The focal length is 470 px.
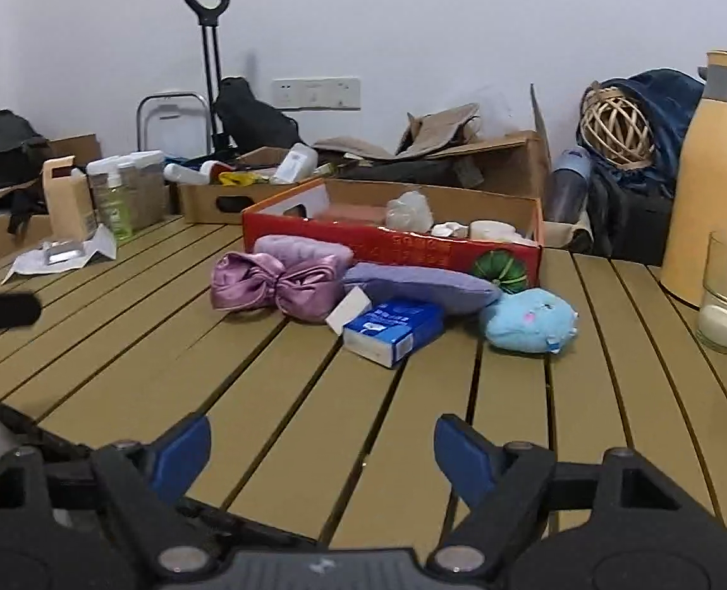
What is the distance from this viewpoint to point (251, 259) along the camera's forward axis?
0.43 meters

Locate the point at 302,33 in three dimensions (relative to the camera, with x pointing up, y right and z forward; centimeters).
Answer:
(71.6, -15.3, 113.6)

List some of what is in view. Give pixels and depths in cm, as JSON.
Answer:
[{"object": "lilac pillow", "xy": [423, 286], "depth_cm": 39.7}, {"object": "red box", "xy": [385, 240], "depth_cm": 46.3}]

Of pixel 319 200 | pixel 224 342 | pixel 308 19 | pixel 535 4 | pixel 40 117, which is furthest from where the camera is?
pixel 40 117

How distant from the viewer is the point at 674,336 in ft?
1.32

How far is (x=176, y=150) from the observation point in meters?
1.37

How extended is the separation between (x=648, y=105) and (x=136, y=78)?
4.801ft

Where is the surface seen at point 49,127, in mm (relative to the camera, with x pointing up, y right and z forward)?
(667, -1197, 1440)

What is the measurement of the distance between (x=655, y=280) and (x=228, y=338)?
53.0cm

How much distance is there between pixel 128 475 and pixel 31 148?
175.8 centimetres

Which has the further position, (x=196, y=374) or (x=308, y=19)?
(x=308, y=19)

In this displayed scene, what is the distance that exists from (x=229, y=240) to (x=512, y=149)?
50.5cm

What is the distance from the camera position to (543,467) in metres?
0.08

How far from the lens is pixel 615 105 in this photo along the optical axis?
2.841 ft

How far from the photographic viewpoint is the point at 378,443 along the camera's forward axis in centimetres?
28.4

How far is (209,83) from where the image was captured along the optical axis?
100.0 centimetres

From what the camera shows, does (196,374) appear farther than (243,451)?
Yes

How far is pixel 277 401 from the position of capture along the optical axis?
0.32 m
